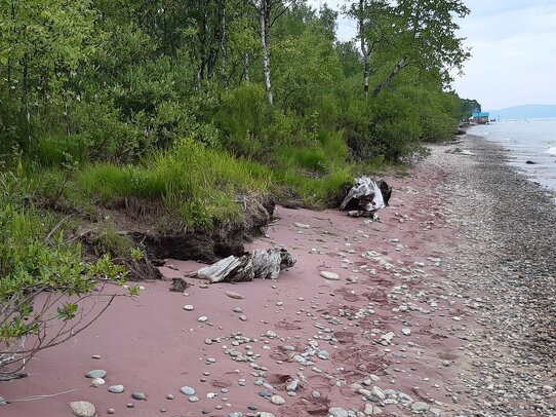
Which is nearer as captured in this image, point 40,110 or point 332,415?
point 332,415

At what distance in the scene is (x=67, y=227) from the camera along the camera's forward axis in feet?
27.6

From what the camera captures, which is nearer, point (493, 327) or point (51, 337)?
point (51, 337)

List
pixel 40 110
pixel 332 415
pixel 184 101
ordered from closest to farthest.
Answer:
pixel 332 415 < pixel 40 110 < pixel 184 101

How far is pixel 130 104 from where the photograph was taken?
13099 millimetres

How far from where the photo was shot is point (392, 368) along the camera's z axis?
24.6ft

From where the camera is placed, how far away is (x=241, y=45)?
62.2 feet

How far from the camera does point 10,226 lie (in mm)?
6456

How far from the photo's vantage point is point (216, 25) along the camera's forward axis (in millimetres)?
18880

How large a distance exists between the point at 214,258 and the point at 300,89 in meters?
15.4

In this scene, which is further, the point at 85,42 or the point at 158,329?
the point at 85,42

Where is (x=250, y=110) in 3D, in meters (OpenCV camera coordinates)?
(-0.78, -2.72, 16.79)

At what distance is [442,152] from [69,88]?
42583 mm

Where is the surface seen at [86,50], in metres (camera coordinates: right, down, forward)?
(-3.35, -2.72, 10.38)

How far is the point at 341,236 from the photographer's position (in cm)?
1413

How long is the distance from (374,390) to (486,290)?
5.78 m

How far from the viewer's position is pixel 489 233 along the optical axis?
695 inches

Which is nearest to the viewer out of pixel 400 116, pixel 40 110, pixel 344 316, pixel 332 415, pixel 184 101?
pixel 332 415

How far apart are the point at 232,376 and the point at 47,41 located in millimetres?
6106

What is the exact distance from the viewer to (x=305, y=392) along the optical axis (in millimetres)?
6496

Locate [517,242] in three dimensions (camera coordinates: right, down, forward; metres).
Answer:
(6.63, 1.00, 16.35)

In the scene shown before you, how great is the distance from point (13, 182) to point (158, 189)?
2968mm

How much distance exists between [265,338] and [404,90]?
31.0m
